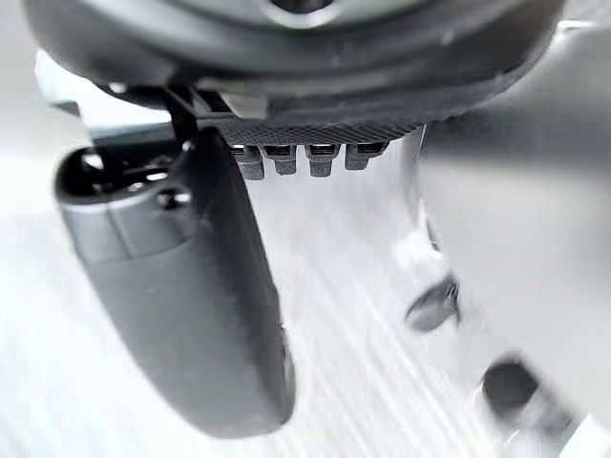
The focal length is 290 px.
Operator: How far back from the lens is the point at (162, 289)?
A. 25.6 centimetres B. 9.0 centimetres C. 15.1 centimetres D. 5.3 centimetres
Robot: D
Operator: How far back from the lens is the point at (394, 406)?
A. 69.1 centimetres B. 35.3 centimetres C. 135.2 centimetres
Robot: A
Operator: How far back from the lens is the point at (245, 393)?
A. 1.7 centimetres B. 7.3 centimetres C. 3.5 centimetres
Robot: B
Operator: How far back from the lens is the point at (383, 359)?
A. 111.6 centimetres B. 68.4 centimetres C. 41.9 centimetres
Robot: B
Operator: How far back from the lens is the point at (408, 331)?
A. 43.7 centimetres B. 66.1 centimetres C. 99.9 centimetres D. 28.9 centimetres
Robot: B
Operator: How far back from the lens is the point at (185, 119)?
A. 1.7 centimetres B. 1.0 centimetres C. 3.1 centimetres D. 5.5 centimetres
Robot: D
